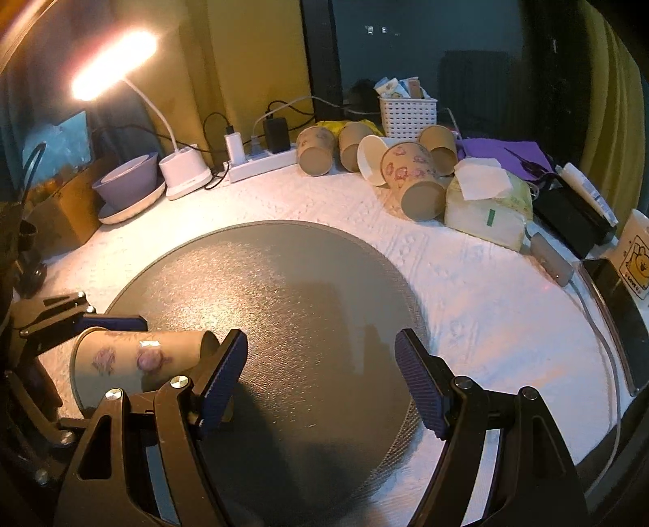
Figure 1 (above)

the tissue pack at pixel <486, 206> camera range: 7.8 inches
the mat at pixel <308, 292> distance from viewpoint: 8.0 inches
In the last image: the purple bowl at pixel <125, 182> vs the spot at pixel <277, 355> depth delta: 6.9 inches
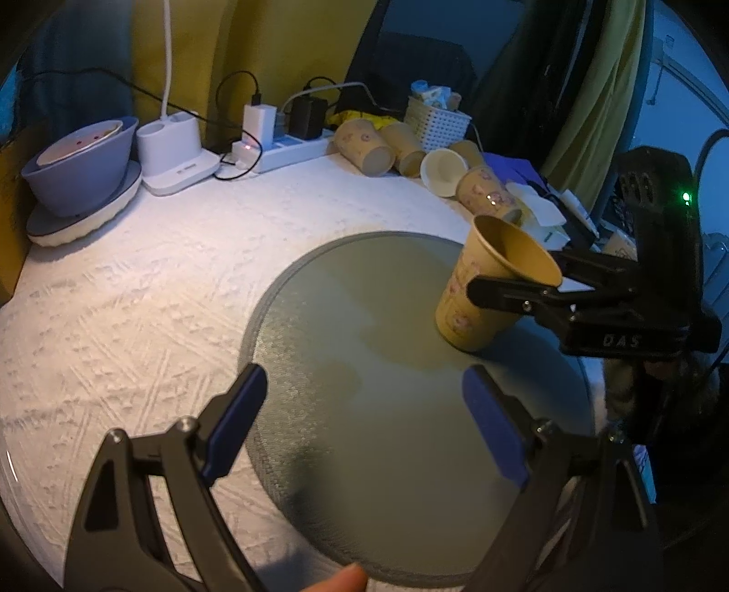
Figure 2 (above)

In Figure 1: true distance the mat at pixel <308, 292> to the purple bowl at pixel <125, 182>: 16.5 inches
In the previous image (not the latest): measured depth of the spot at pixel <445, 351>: 5.9 inches
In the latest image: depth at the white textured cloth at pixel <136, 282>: 6.7 inches
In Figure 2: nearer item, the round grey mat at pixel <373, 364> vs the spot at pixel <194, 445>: The spot at pixel <194, 445>
